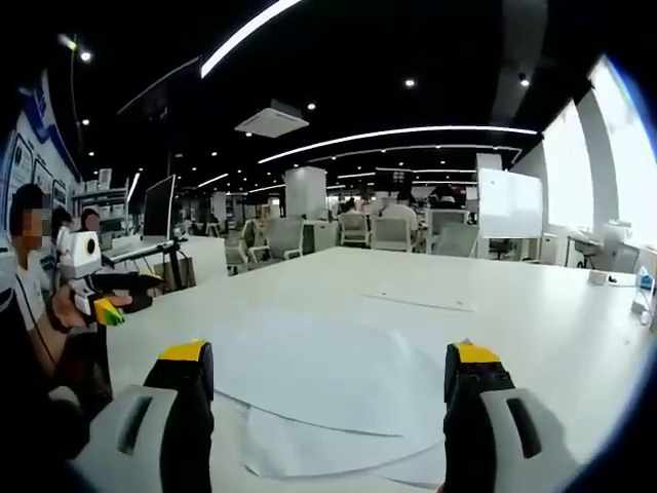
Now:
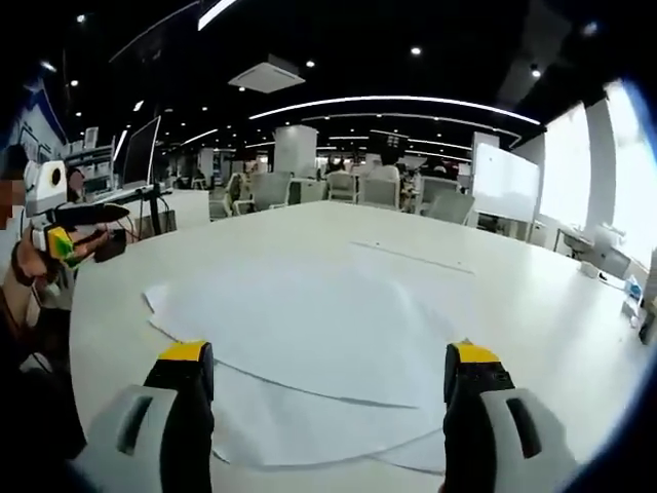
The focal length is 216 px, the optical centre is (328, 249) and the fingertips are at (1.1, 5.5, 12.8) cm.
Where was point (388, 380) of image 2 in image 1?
[382, 415]
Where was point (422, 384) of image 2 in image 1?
[412, 417]
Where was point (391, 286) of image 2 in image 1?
[392, 334]
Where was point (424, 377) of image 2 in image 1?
[415, 412]
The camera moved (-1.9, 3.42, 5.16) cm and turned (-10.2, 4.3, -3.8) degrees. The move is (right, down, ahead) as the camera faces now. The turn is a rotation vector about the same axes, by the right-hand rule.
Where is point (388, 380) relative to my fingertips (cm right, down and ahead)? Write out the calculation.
Match in image 1: (382, 415)
Lens distortion: large, but it has little effect on this depth
Corrected for the turn = (382, 415) rotated by (10.2, -4.3, 3.8) degrees = (352, 361)
Disparity in x = 352 - 388 = -36 px
Pixels from centre = 352 - 328 = 24 px
Depth = (focal length × move right - pixels from centre × move ahead) / disparity = (216 × (-1.9) - 24 × 5.16) / (-36) = (-410.4 - 123.84) / (-36) = -534.24 / (-36) = 14.8 cm
Right of the camera ≈ 4.9 cm
Down from the camera ≈ 10.7 cm
Offset = (right, down, depth) - fingertips = (4.9, 10.7, 14.8) - (1.1, 5.5, 12.8) = (3.8, 5.2, 2.0) cm
Between the fingers? no
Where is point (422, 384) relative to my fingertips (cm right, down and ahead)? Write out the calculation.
Match in image 1: (412, 417)
Lens distortion: large, but it has little effect on this depth
Corrected for the turn = (412, 417) rotated by (10.2, -4.3, 3.8) degrees = (377, 363)
Disparity in x = 377 - 422 = -45 px
Pixels from centre = 377 - 328 = 49 px
Depth = (focal length × move right - pixels from centre × move ahead) / disparity = (216 × (-1.9) - 49 × 5.16) / (-45) = (-410.4 - 252.84) / (-45) = -663.24 / (-45) = 14.7 cm
Right of the camera ≈ 8.1 cm
Down from the camera ≈ 11.7 cm
Offset = (right, down, depth) - fingertips = (8.1, 11.7, 14.7) - (1.1, 5.5, 12.8) = (7.0, 6.2, 1.9) cm
Between the fingers? no
